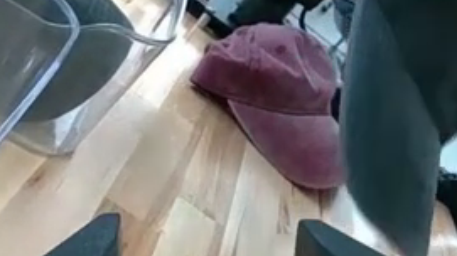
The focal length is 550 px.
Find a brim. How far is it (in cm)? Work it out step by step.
Position in the image: (295, 138)
Opposite edges: (281, 174), (290, 115)
Span in pixels = sqrt((290 - 281)^2 + (174 - 115)^2) = 60 px
Physical span ≈ 5.7 cm
Distance from the camera = focal length * physical span / span in pixels = 550 * 5.7 / 60 = 52.2 cm
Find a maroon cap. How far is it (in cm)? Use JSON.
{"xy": [265, 68], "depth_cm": 51.9}
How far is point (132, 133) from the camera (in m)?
0.420
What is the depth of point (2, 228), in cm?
28.7
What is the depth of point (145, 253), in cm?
33.6
